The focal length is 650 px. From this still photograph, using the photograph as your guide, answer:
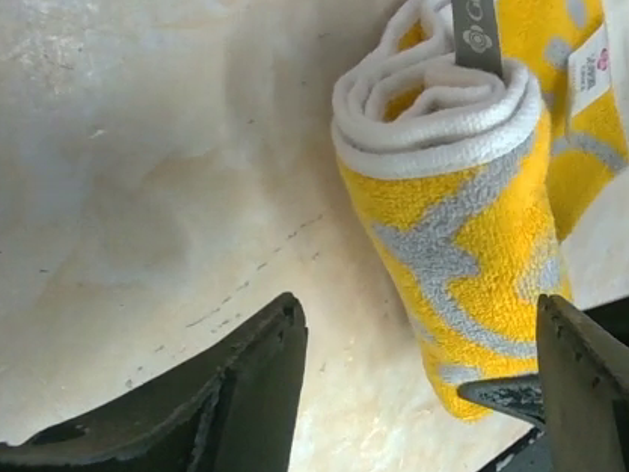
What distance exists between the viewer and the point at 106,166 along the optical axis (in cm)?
14.2

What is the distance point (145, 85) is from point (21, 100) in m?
0.024

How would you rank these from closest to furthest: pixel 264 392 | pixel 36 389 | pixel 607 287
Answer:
pixel 264 392 < pixel 36 389 < pixel 607 287

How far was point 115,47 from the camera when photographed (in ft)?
0.443

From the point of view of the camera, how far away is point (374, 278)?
219 mm

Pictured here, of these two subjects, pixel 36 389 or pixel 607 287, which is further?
pixel 607 287

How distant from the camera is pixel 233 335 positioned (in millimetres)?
121

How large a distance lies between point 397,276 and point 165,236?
0.200 ft

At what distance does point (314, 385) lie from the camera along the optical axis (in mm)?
215

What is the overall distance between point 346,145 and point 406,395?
0.136 m

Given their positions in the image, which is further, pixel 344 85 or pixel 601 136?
pixel 601 136

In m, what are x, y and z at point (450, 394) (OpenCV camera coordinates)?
(0.045, 0.052, 0.211)

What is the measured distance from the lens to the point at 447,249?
16.3 centimetres

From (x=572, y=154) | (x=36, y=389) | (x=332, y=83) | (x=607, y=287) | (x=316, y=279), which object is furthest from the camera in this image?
(x=607, y=287)

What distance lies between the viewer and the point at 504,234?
15.9 centimetres

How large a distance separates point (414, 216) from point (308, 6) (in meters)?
0.058

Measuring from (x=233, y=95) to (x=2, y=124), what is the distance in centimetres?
5.0

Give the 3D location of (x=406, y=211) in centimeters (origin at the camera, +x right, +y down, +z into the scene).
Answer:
(2.3, -0.6, 15.7)

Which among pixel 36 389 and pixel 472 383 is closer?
pixel 36 389

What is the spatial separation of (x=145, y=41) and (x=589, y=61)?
17.1 centimetres

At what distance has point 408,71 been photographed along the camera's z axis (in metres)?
0.161

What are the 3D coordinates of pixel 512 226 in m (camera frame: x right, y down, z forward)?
(0.050, -0.002, 0.158)

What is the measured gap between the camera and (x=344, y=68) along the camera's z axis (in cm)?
17.8
